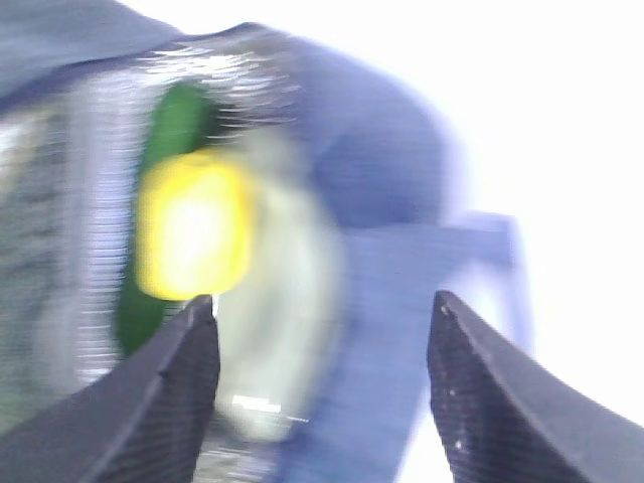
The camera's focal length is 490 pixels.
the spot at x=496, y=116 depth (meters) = 0.235
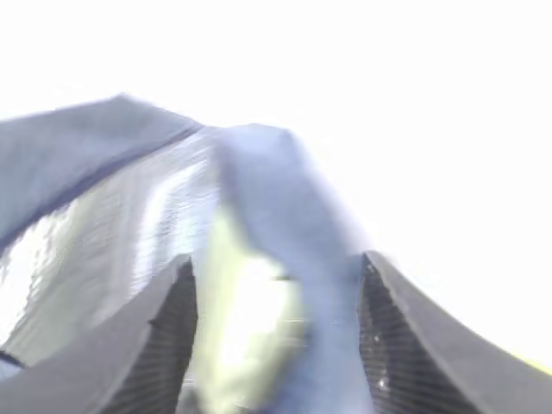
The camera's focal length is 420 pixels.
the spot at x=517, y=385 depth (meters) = 0.061
